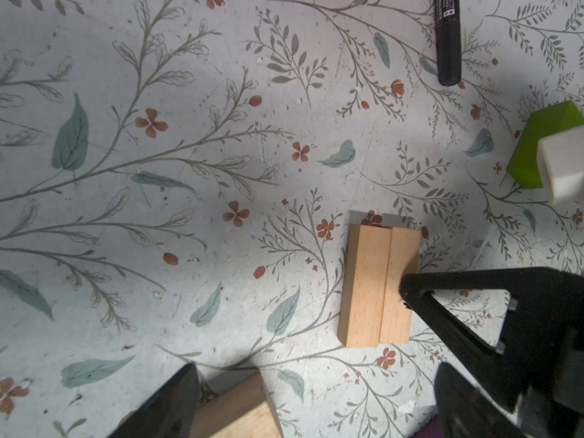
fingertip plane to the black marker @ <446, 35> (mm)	170
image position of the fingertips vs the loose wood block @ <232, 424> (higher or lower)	higher
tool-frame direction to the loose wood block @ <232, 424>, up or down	down
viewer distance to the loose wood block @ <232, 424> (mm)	136
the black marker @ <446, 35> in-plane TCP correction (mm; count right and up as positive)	[99, 118]
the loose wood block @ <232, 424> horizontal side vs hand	left
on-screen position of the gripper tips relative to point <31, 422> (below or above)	above
